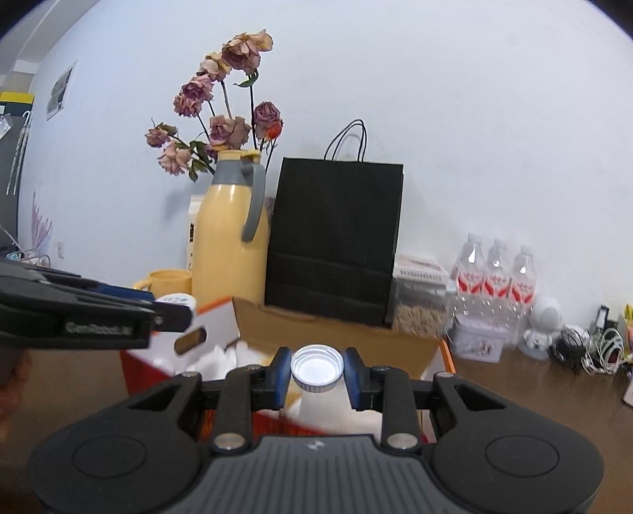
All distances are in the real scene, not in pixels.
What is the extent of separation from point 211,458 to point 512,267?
0.659 metres

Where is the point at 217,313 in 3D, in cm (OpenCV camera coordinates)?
(-14.7, 4.2, 41.5)

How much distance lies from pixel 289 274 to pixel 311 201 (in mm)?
153

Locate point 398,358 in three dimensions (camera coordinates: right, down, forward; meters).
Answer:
(0.114, 0.102, 0.391)

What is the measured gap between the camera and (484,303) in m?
0.534

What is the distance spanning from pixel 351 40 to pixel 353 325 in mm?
690

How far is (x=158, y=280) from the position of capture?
1.588ft

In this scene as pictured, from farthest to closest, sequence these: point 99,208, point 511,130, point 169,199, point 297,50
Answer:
point 99,208, point 169,199, point 297,50, point 511,130

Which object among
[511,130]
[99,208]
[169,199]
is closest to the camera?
[511,130]

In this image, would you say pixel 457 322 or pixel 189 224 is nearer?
pixel 457 322

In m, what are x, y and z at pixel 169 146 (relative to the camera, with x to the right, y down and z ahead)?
(-0.302, -0.284, 0.501)

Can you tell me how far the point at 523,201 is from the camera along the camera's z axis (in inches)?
20.14

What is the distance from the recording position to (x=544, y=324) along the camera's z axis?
0.482m

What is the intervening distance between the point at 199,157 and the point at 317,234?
1.130 ft

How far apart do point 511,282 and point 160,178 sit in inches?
39.67

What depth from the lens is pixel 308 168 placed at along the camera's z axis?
0.555m

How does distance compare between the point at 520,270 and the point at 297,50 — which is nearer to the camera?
the point at 520,270

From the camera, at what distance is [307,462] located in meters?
0.050

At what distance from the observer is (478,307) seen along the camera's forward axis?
53.9cm

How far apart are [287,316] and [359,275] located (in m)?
0.181

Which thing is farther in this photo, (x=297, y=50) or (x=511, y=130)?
(x=297, y=50)

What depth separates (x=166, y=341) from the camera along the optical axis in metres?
0.313

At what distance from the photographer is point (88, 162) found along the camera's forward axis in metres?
0.944
